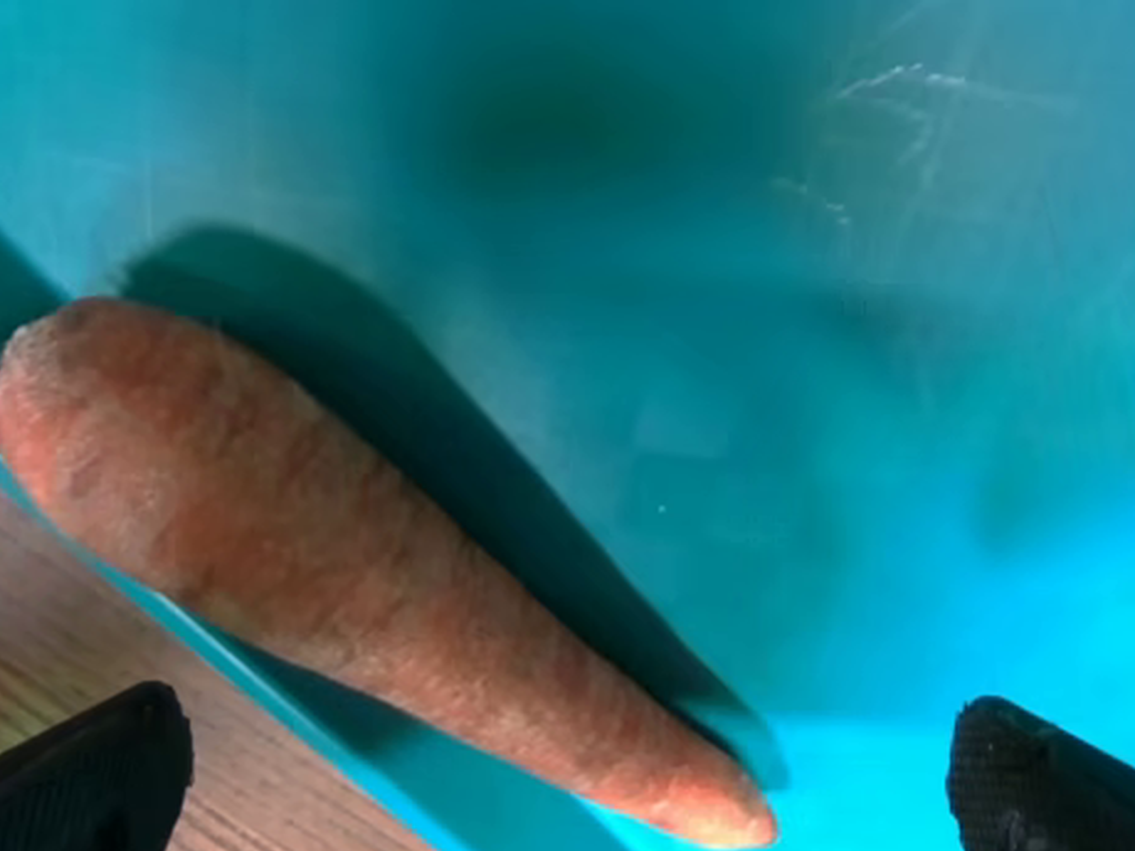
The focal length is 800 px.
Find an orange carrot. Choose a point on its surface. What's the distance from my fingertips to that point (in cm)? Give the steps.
Where the fingertips would meet: at (564, 729), depth ≈ 9.5 cm
Orange carrot: at (193, 469), depth ≈ 8.4 cm
Forward = object depth − fingertip depth = 8.4 − 9.5 = -1.1 cm
Right of the fingertips ≈ -3.9 cm
Down from the fingertips ≈ -3.1 cm
Distance = √(forward² + right² + down²) = √((-1.1)² + (-3.9)² + (-3.1)²) = 5.1 cm
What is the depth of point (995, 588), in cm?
12.3
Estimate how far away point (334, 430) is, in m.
0.097
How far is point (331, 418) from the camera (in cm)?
9.9
